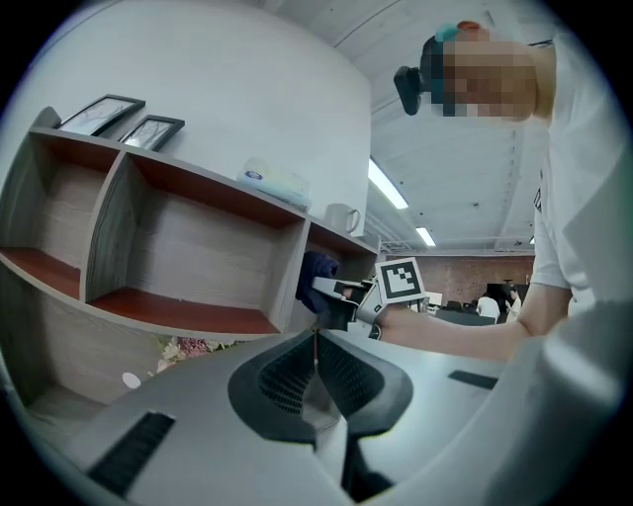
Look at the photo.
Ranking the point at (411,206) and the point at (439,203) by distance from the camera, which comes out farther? The point at (411,206).
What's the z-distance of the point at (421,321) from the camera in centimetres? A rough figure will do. 19cm.
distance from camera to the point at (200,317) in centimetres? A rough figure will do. 19cm.
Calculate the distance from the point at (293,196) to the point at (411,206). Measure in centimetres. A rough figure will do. 315cm.
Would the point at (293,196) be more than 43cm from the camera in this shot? No.
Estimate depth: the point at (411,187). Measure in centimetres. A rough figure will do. 211cm.
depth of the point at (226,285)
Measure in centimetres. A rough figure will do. 29cm.
